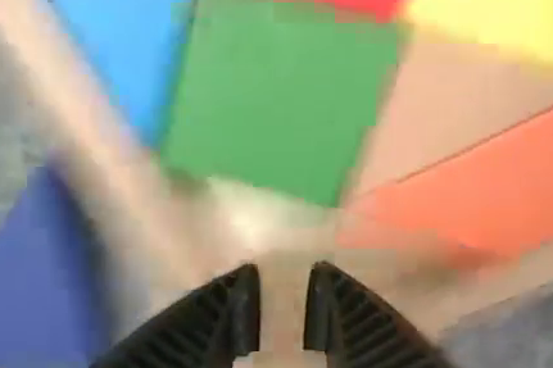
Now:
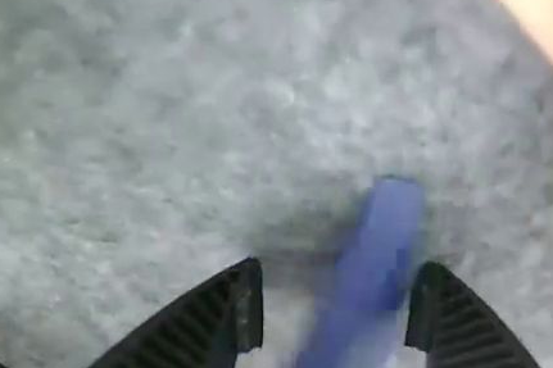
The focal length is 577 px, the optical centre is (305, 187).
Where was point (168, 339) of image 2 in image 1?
on the gripper
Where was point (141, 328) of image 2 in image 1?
on the gripper
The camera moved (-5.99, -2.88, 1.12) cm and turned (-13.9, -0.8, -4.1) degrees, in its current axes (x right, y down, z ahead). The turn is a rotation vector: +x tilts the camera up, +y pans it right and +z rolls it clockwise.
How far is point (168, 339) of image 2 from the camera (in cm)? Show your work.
Same point in image 1: it moves with the camera, so can't triangulate
Depth ≈ 9.9 cm
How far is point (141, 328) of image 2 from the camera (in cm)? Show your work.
Same point in image 1: it moves with the camera, so can't triangulate
Depth ≈ 10.0 cm
